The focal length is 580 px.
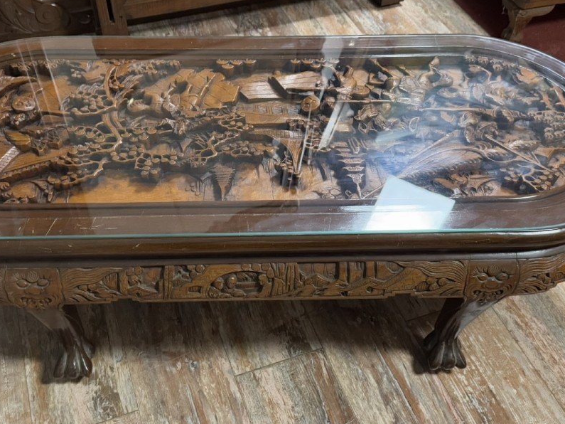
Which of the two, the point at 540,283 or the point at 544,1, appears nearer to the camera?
the point at 540,283

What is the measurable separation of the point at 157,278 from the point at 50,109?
1.47 ft

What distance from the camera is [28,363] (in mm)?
1285

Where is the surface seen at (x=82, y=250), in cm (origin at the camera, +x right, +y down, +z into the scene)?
(-34, 7, 96)

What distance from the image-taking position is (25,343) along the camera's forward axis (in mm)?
1312

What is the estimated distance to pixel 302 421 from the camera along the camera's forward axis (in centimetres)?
125

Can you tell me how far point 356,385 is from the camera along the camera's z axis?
131 cm

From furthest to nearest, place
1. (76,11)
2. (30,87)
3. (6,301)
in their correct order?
(76,11) > (30,87) > (6,301)

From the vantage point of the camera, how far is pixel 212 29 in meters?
2.22

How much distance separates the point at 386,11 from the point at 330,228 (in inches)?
62.9

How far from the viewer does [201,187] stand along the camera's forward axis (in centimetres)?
106

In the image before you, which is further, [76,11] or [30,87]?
[76,11]

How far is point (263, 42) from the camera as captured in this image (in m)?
1.35

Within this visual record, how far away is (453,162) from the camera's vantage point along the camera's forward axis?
3.72ft

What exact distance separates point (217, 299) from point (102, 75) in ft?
1.88

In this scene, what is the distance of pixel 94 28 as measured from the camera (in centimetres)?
210

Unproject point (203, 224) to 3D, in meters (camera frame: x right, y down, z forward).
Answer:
(-0.13, 0.02, 0.98)

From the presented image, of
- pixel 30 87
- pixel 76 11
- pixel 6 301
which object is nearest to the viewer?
pixel 6 301

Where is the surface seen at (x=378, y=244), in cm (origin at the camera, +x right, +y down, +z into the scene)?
(16, 6, 101)

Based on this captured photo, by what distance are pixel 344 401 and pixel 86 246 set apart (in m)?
0.67

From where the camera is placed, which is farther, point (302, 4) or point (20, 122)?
point (302, 4)

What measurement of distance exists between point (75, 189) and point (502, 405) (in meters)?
1.01

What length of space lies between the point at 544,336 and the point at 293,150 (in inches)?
30.8
